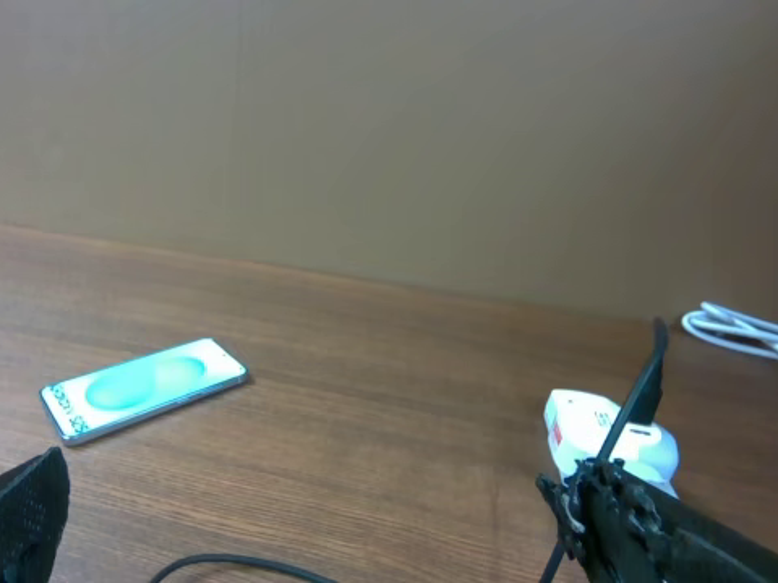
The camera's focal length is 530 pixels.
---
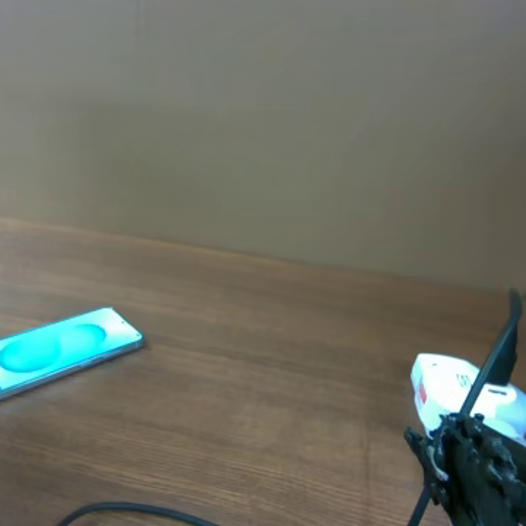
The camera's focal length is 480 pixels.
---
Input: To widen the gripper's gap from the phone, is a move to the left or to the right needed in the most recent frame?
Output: right
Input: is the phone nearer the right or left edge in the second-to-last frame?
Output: left
